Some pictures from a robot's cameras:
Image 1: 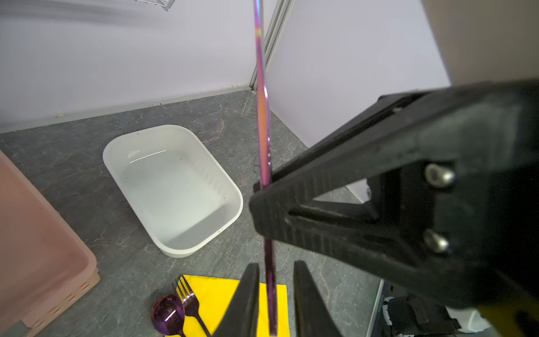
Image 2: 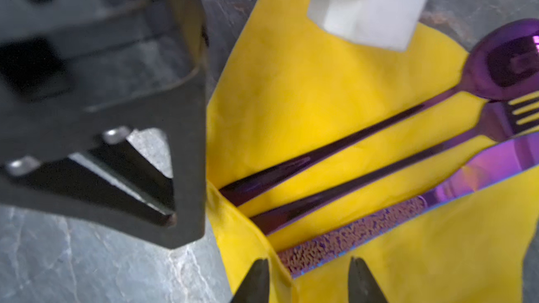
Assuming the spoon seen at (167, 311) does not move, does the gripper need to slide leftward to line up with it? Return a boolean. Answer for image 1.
true
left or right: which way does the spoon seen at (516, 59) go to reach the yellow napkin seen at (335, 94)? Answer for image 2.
left
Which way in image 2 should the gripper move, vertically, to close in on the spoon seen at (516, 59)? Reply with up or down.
up
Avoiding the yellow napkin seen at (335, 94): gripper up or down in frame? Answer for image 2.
down
